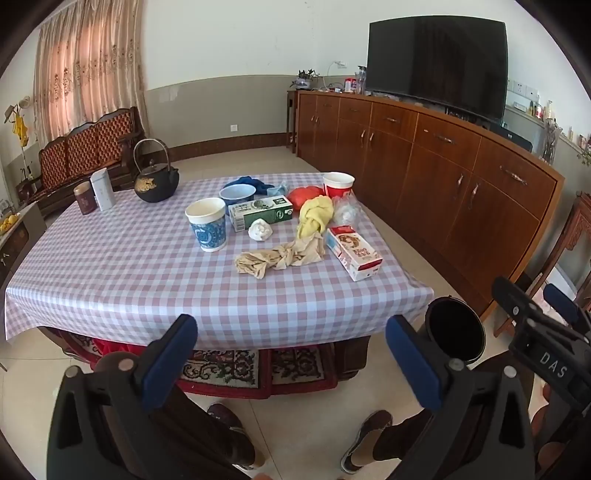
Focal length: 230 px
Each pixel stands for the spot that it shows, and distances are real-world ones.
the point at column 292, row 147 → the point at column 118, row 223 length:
2337mm
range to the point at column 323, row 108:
1625mm
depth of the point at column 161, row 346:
74mm
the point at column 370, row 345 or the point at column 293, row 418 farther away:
the point at column 370, row 345
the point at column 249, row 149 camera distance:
2625mm
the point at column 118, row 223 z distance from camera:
494mm
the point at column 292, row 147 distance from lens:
2460mm
